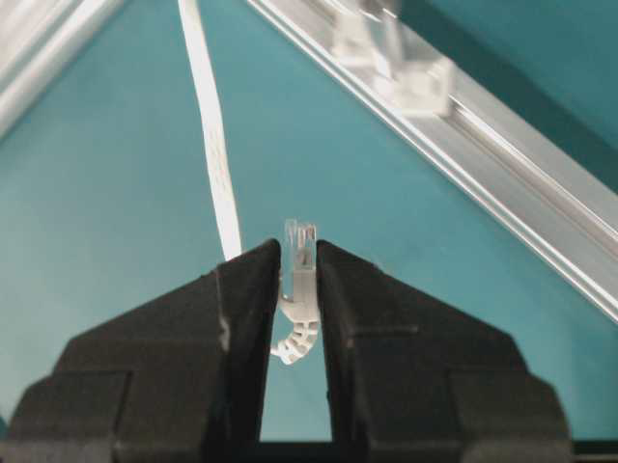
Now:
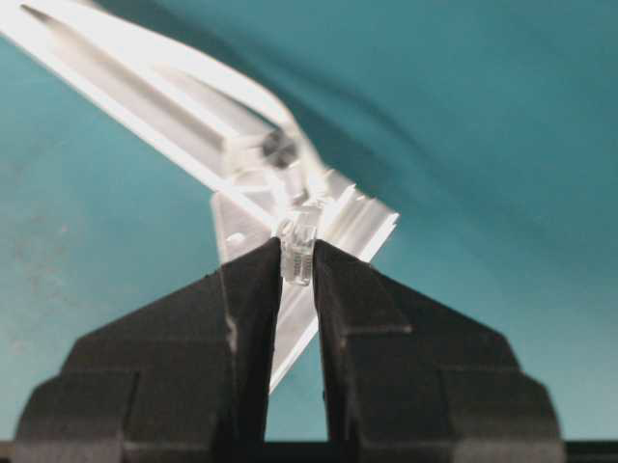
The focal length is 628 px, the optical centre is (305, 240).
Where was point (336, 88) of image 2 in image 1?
out of view
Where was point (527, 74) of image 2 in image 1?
out of view
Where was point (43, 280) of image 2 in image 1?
hidden
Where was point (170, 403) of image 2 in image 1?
on the gripper
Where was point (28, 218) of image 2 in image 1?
hidden
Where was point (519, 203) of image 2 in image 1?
out of view
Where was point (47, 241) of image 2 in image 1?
hidden
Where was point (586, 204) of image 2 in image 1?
out of view
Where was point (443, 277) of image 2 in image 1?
out of view
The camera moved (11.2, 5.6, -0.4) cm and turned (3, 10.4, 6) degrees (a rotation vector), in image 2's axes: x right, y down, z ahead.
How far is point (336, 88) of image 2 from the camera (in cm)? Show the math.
Same point in image 1: out of view, so can't triangulate
Depth ~ 26.1 cm
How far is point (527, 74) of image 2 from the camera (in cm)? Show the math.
Same point in image 1: out of view, so can't triangulate
Depth ~ 25.6 cm
